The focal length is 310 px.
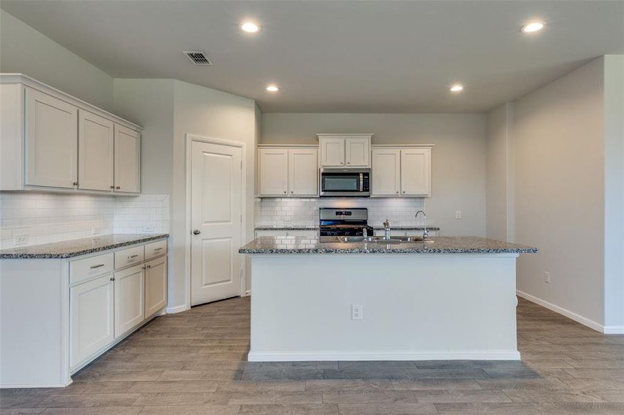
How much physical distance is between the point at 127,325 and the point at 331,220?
309 cm

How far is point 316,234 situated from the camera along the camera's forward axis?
15.4ft

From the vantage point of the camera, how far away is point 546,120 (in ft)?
12.7

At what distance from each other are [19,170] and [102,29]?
4.56 ft

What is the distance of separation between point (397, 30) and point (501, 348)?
2.79 m

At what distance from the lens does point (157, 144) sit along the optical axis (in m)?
3.70

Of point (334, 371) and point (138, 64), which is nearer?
point (334, 371)

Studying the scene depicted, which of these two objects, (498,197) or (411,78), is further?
(498,197)

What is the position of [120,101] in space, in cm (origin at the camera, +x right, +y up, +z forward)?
(-233, 129, 373)

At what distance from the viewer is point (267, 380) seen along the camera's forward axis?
224 cm

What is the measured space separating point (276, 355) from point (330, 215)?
2.82 m

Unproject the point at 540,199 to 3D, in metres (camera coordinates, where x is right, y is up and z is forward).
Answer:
(2.93, 0.10, 3.94)

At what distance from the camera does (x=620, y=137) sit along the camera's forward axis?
3.10 metres

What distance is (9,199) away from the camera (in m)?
2.41

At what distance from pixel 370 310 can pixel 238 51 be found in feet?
8.91

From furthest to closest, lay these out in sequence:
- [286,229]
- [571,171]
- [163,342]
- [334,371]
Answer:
[286,229]
[571,171]
[163,342]
[334,371]

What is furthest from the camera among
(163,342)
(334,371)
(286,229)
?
(286,229)

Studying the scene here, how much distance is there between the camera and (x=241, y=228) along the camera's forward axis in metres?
4.30

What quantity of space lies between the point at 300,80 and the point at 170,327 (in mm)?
3155

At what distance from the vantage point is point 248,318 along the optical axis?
346 centimetres

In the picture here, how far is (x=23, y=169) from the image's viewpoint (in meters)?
2.19

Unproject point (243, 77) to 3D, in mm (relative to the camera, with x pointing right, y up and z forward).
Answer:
(-814, 1542, 3648)
